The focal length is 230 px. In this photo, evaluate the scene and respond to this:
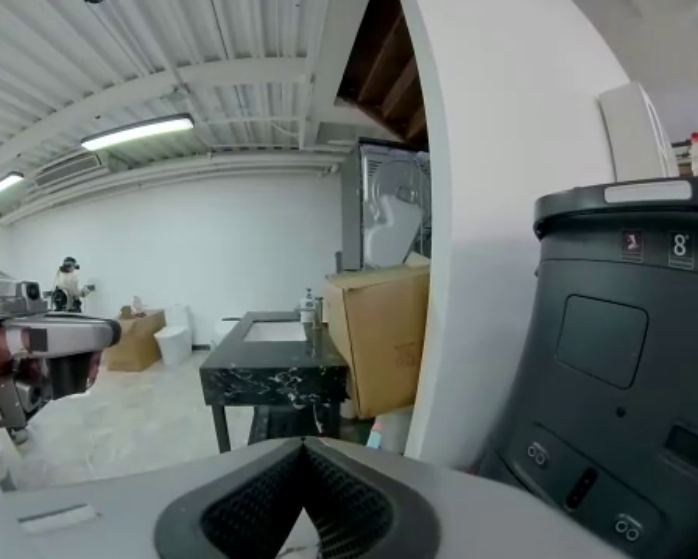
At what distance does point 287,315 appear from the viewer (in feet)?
5.047

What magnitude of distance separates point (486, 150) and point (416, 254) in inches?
27.71

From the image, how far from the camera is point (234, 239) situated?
2.933 m

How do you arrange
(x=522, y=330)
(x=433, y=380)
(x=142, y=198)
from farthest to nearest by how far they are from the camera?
(x=142, y=198) > (x=522, y=330) > (x=433, y=380)

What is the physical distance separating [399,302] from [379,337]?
11.9 centimetres

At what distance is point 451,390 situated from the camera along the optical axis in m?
0.620

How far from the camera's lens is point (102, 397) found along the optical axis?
1.305 metres

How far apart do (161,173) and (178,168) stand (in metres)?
0.265

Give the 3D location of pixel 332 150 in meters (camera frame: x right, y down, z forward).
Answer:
(-0.153, -1.529, 2.665)

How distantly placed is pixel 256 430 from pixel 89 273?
3.800 m

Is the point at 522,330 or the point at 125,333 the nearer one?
the point at 522,330

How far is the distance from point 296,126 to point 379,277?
2.600 meters

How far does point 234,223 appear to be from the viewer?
2929 mm

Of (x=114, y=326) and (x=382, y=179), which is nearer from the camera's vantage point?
(x=114, y=326)

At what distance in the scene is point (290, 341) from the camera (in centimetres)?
96.6

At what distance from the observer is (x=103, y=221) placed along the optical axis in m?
2.352

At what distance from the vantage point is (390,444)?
964 mm

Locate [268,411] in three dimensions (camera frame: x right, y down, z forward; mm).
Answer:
(-441, 749, 1137)

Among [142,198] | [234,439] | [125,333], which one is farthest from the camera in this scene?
[142,198]

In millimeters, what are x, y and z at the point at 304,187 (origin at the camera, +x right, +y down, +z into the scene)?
(-586, -1295, 3193)

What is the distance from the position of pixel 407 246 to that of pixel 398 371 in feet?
3.078

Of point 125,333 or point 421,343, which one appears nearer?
point 421,343

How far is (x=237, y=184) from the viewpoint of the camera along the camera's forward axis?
9.620ft
